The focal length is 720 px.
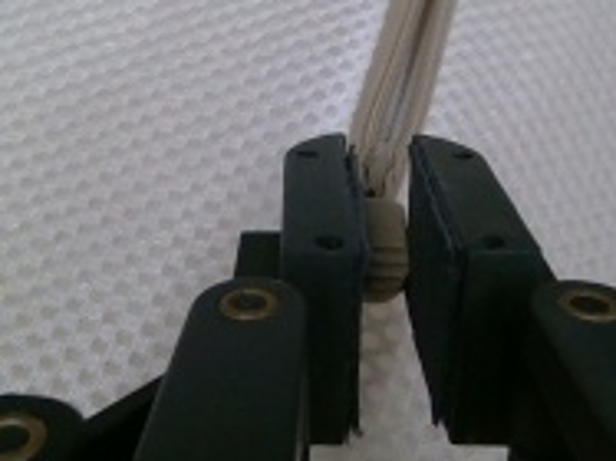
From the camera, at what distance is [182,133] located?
14.5 centimetres

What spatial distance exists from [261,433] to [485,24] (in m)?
0.131

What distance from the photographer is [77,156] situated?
5.55 inches

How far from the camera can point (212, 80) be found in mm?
150

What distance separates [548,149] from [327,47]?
5.4cm

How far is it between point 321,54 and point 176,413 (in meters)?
0.110

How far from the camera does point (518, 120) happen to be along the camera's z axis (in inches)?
6.18

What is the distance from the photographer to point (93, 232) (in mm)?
137

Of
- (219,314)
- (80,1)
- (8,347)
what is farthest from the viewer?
(80,1)

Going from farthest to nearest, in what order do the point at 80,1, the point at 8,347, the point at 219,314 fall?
the point at 80,1 → the point at 8,347 → the point at 219,314

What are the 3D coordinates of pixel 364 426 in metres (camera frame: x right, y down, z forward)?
(0.010, 0.036, 0.133)

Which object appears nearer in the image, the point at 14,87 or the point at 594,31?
the point at 14,87

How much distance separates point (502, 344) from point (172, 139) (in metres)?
0.088

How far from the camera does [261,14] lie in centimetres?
15.6

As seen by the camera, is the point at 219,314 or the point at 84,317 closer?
the point at 219,314

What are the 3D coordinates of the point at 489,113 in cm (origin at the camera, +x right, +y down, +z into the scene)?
(4.0, -2.6, 15.6)

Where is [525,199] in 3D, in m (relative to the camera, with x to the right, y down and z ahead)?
(0.046, -0.007, 0.151)

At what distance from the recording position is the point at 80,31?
0.489 feet

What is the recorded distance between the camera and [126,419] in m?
0.070

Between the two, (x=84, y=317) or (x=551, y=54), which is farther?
(x=551, y=54)

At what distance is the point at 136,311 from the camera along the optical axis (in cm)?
13.3

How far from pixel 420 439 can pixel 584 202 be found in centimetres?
6.3

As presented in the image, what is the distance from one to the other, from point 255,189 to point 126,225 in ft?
0.085
